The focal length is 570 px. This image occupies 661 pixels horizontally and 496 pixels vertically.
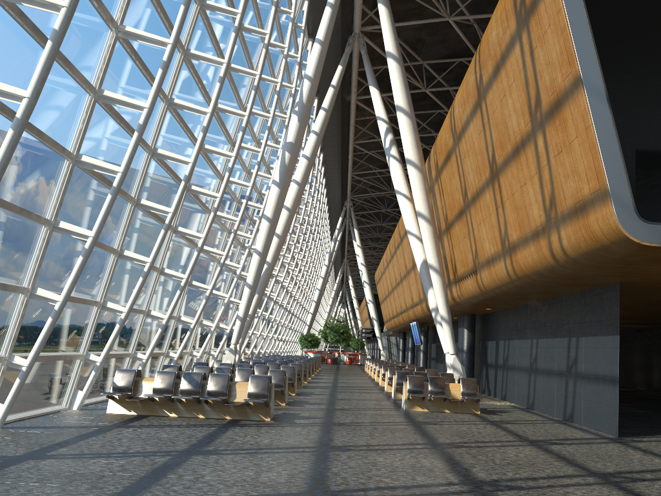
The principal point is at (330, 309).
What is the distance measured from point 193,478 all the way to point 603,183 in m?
6.51

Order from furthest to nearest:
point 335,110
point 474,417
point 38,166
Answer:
point 335,110
point 474,417
point 38,166

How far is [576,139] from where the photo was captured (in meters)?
8.27

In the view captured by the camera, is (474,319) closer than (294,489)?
No

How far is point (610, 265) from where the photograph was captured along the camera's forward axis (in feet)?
30.5

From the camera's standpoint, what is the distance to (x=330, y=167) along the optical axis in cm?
3987

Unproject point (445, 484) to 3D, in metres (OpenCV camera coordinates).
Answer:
(1.31, 1.98, 6.48)

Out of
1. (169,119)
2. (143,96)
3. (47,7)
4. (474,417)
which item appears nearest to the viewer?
(47,7)

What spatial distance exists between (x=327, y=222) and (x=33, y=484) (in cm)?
4813

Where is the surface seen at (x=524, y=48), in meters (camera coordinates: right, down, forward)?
(3.20, -4.31, 9.38)

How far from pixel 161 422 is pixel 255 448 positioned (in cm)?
291

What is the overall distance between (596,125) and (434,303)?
12.7 metres

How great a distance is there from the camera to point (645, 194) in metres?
15.8

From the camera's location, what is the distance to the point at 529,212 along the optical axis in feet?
34.9

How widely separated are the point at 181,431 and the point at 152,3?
758 centimetres

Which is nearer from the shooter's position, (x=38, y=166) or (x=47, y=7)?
(x=47, y=7)

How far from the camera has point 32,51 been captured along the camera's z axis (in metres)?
7.52

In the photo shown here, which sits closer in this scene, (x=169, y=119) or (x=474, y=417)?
(x=169, y=119)

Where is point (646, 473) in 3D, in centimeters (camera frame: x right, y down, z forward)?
(422, 219, 760)

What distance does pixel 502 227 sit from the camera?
40.6ft

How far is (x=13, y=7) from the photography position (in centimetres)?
683

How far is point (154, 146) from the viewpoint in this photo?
11.9 meters

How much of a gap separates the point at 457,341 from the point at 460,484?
68.0 feet
